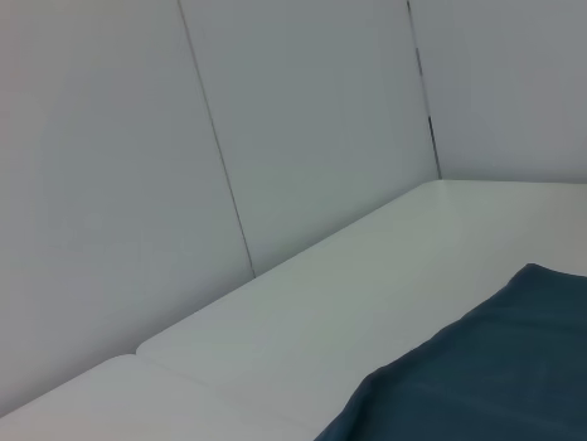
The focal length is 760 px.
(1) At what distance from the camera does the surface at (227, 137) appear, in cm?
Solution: 100.4 cm
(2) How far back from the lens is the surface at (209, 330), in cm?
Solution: 92.0 cm
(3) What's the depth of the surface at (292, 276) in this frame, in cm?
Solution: 101.5 cm
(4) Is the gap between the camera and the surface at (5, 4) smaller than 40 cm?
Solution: no
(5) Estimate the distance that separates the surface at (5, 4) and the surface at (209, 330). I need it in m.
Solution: 0.435 m
